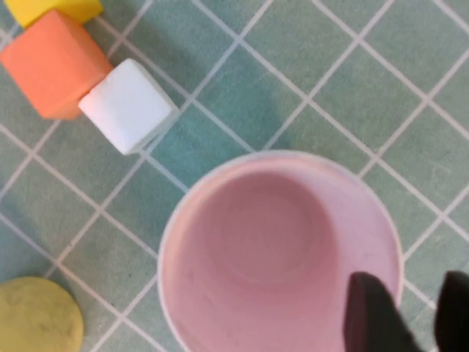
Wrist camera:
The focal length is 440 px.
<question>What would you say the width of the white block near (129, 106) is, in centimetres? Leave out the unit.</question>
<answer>3.8</answer>
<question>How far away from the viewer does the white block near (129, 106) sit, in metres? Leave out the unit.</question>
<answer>0.229</answer>
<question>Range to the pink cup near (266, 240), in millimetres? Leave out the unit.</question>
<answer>249</answer>
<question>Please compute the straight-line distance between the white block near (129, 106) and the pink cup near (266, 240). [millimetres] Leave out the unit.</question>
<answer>104</answer>
